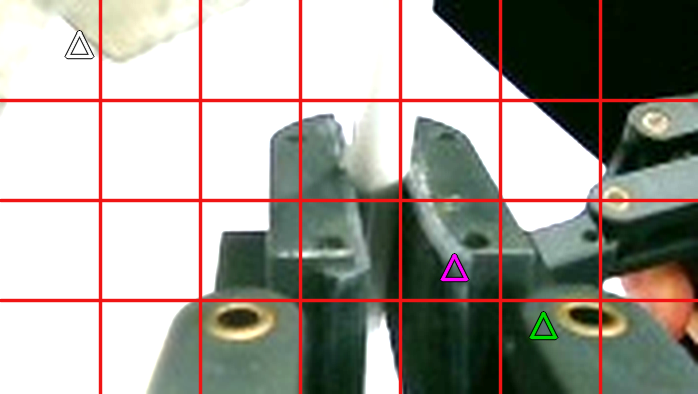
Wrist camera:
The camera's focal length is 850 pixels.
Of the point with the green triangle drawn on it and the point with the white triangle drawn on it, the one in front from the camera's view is the point with the green triangle drawn on it.
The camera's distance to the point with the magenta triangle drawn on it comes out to 8.0 cm.
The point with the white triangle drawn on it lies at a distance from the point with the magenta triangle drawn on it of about 29.1 cm.
